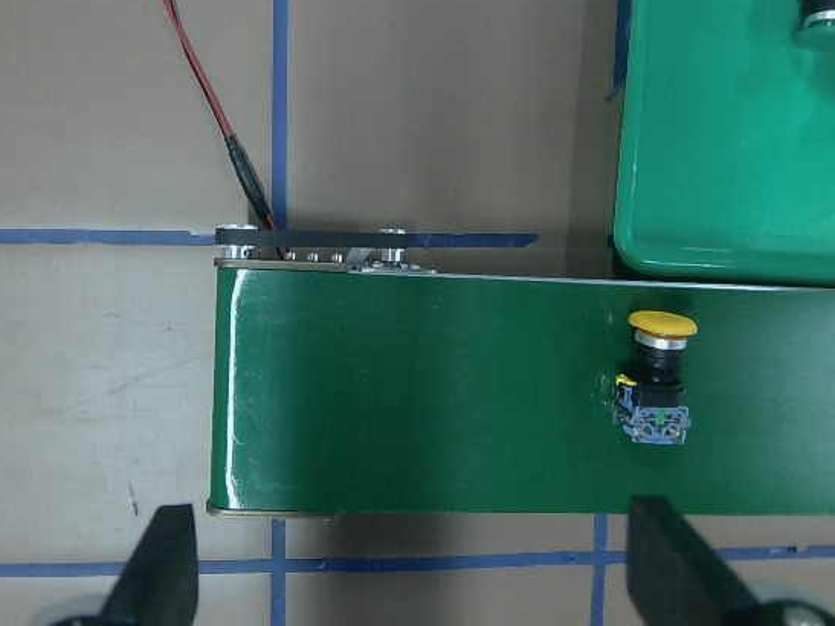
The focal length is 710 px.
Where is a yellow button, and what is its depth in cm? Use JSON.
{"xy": [654, 321], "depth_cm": 43.8}
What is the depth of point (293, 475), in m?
0.435
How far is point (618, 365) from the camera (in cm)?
44.7
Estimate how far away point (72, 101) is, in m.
0.485
